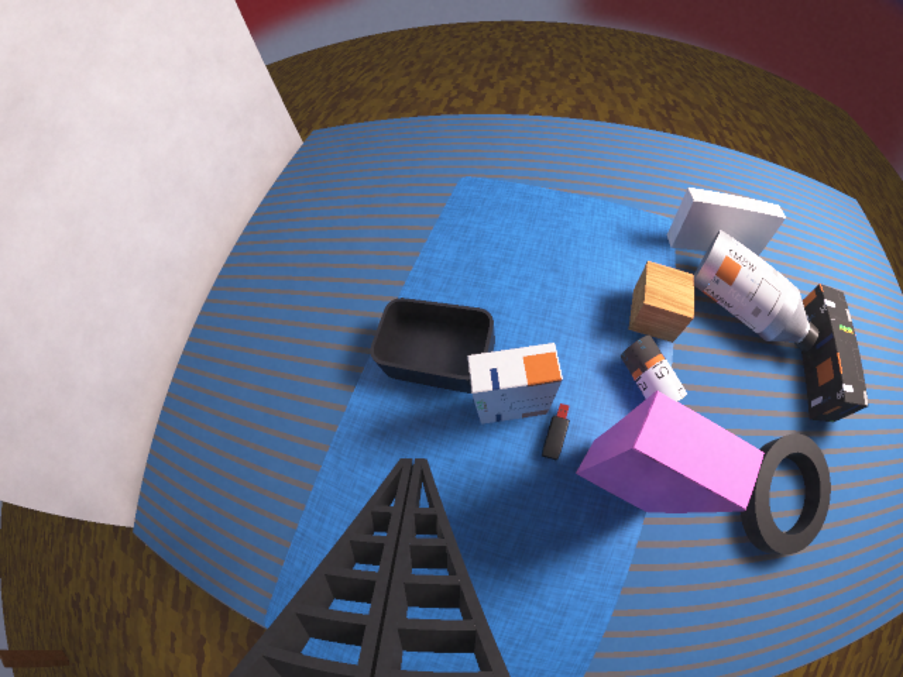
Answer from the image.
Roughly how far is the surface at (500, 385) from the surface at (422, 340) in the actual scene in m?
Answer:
0.133
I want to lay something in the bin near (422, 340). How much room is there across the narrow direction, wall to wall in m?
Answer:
0.059
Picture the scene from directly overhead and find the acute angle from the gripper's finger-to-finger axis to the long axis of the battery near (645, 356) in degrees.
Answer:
67
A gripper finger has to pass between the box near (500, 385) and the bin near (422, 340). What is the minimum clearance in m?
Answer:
0.004
